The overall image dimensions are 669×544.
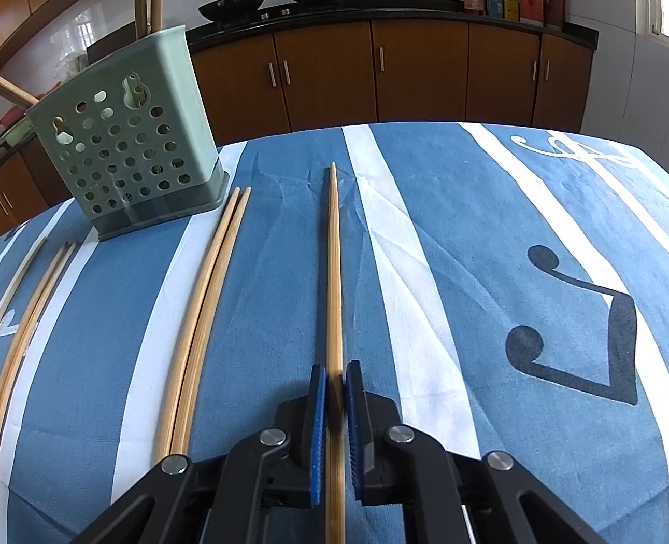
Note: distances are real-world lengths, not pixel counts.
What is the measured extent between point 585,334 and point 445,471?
0.127 meters

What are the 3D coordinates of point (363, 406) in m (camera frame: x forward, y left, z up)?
(0.090, -0.009, -0.040)

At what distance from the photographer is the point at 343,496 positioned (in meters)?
0.097

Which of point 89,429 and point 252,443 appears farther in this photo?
point 89,429

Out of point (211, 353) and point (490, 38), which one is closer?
point (211, 353)

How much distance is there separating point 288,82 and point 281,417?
1.378 meters

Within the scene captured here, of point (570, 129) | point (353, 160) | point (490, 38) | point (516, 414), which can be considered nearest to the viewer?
point (516, 414)

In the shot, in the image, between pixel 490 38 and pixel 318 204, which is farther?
pixel 490 38

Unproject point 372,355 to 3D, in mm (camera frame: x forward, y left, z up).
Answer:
(139, -17, -37)

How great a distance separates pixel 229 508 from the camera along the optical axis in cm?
5.0

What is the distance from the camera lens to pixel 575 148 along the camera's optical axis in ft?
0.948

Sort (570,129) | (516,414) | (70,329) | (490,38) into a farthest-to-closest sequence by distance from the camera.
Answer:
(570,129)
(490,38)
(70,329)
(516,414)

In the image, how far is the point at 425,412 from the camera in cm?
11.7

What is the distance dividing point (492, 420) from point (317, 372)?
75 millimetres

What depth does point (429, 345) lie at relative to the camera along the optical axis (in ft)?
0.455

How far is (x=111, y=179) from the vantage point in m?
0.203

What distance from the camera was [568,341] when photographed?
0.127 metres

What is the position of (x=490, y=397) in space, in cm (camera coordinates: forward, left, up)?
(11.7, -6.7, -5.2)

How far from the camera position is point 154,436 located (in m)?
0.117

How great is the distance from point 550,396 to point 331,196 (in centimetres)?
18.5

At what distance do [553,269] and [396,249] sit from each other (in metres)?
0.101

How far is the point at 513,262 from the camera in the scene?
0.555ft

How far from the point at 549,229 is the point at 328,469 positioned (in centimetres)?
20.4
